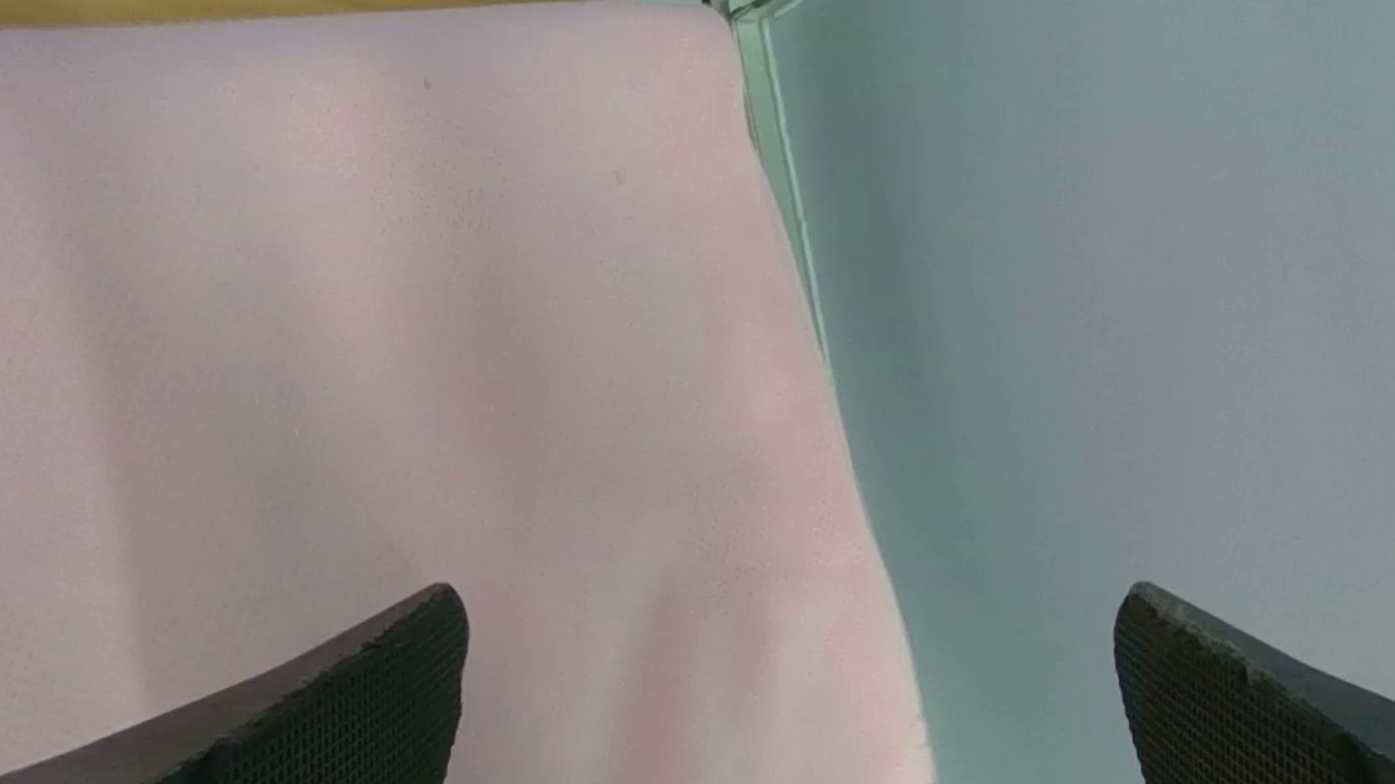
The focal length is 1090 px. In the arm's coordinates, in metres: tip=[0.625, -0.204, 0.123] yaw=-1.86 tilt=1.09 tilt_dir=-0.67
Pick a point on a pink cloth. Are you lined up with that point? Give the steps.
Pink cloth: pixel (271, 323)
Spot straight below the gripper: (580, 584)
Offset right in the image ≈ -0.054 m
Offset up in the image ≈ 0.046 m
Image right, in the arm's axes = (cos(yaw), sin(yaw)) = (cos(-1.86), sin(-1.86)) = (-0.285, -0.958)
Image up, in the arm's axes = (-sin(yaw), cos(yaw)) = (0.958, -0.285)
Move = offset right × image right + offset up × image up = -0.054 × (-0.285, -0.958) + 0.046 × (0.958, -0.285) = (0.059, 0.039) m
Goal = tip + move = (0.625, -0.204) + (0.059, 0.039) = (0.684, -0.165) m
Distance to move = √(0.059² + 0.039²) = 0.071 m
Lined up (within 0.02 m)? 0.071 ≥ 0.02, so no
